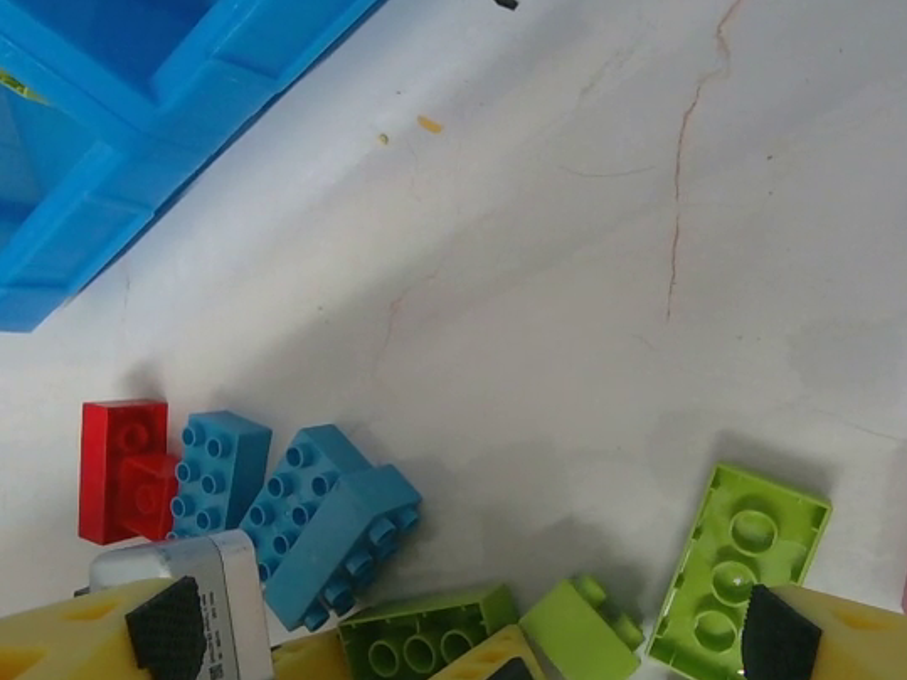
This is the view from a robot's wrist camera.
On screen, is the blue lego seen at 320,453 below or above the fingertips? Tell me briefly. The blue lego seen at 320,453 appears above the fingertips in the picture.
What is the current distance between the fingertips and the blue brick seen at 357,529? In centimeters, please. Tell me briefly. roughly 14.5 cm
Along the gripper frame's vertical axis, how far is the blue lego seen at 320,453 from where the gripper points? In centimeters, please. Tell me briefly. The gripper should go 6.6 cm down.
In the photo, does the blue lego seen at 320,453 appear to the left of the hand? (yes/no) yes
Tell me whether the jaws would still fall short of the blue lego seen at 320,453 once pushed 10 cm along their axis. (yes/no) yes
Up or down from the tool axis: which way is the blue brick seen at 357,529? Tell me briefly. Move the gripper down.
